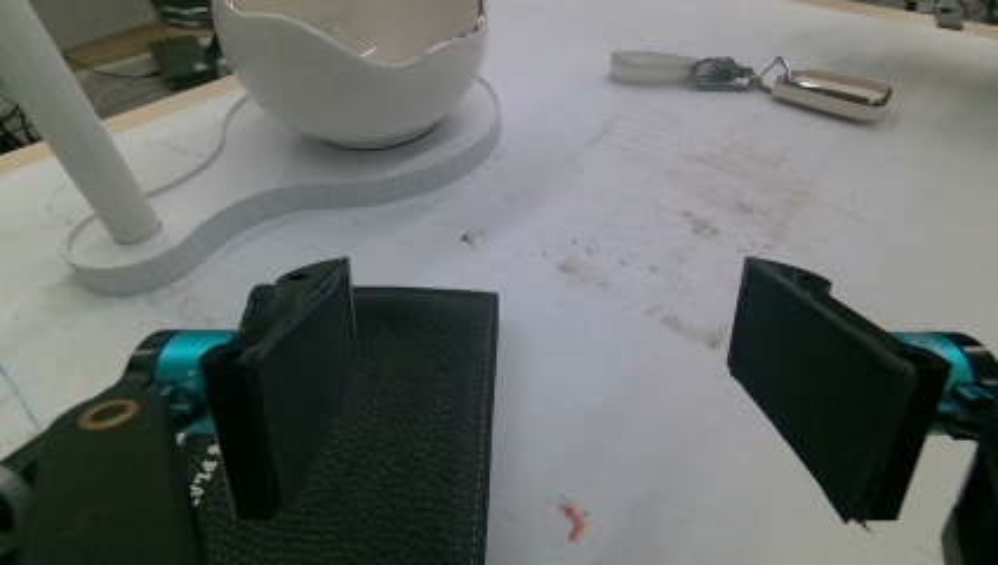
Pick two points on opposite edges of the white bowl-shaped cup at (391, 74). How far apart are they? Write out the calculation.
Physical size ≈ 11.7 cm
Opposite edges: (236, 74), (476, 74)
Size in the image = 476 - 236 = 240 px
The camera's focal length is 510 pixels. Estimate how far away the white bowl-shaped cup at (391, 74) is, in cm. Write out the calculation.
Depth = focal length * physical size / size in the image = 510 * 11.7 / 240 = 24.9 cm
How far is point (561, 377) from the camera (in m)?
0.194
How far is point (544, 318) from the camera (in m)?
0.215
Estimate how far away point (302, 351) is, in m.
0.081
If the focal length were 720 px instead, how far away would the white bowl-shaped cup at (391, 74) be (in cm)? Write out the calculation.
Depth = focal length * physical size / size in the image = 720 * 11.7 / 240 = 35.1 cm
